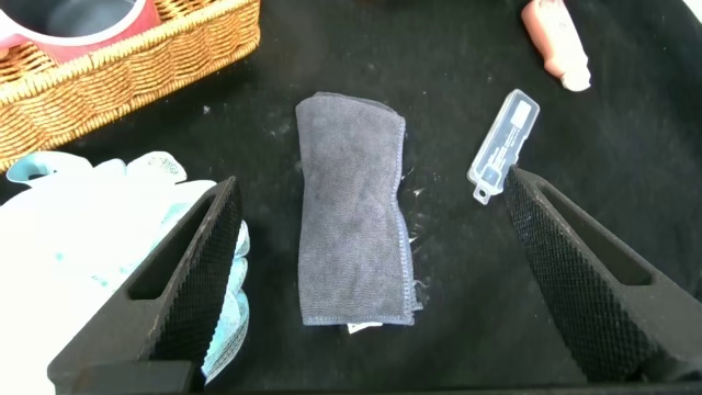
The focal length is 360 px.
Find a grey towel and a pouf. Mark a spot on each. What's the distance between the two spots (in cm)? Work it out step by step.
Grey towel: at (351, 221), depth: about 26.7 cm
Pouf: at (66, 221), depth: about 16.6 cm
Gap across the image: about 13.7 cm
Depth gap = 26.7 - 16.6 = 10.1 cm
Straight-line distance = sqrt(gap across the image^2 + depth gap^2) = sqrt(13.7^2 + 10.1^2) = 17.0 cm
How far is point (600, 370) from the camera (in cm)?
7.7
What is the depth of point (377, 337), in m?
0.271
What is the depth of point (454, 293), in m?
0.300
